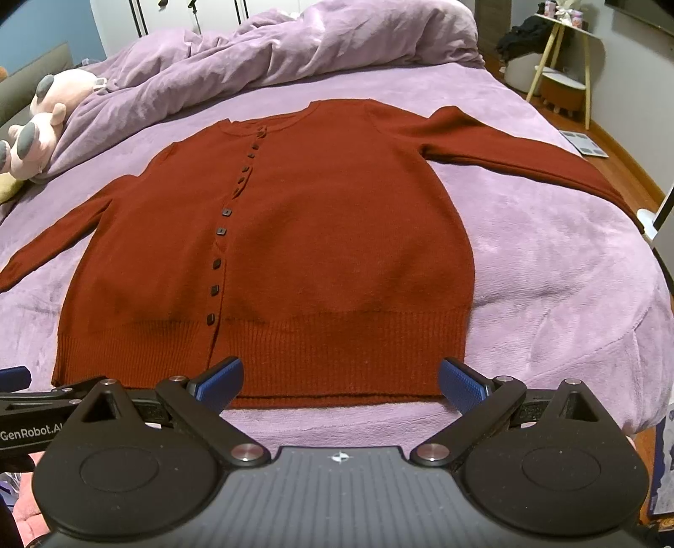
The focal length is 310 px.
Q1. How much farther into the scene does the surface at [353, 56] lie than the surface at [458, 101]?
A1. 12.5 cm

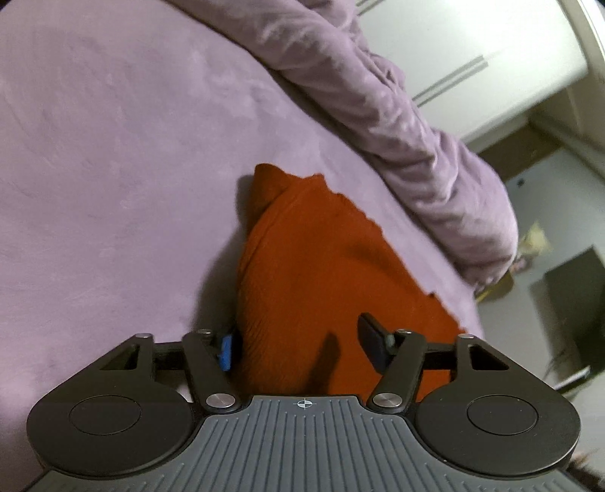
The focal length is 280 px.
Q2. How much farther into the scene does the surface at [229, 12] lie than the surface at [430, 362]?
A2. 21.1 cm

